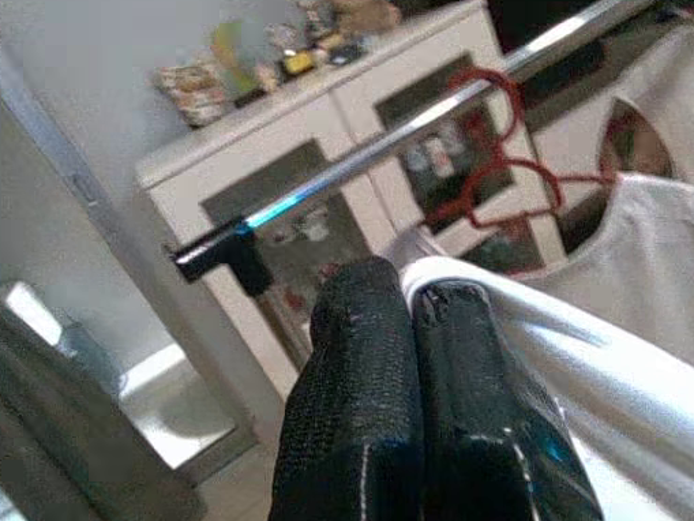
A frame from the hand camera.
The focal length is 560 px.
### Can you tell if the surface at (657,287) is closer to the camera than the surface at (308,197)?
no

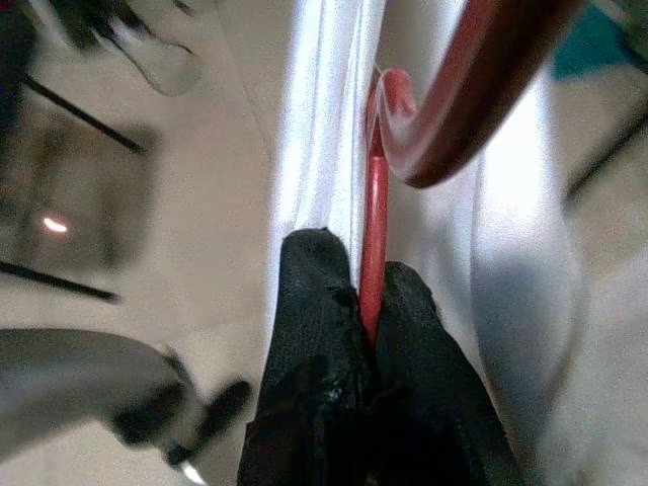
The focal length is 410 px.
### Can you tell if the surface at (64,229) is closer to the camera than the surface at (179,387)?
no

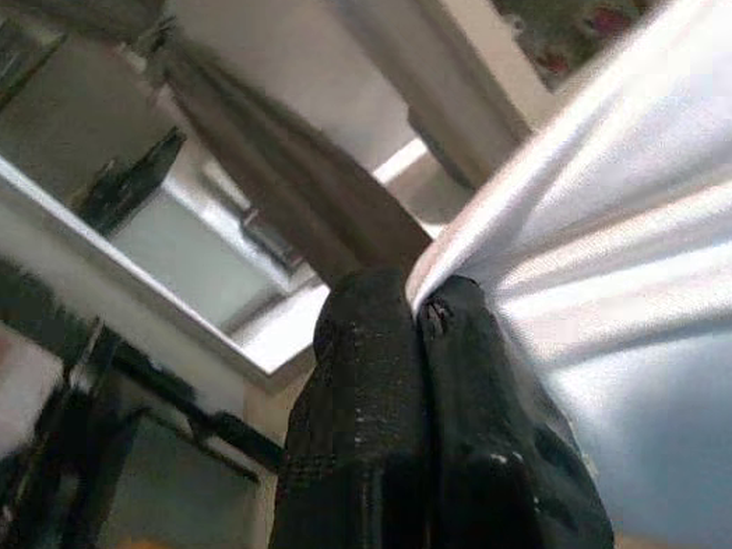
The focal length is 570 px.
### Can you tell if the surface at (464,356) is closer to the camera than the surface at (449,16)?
yes

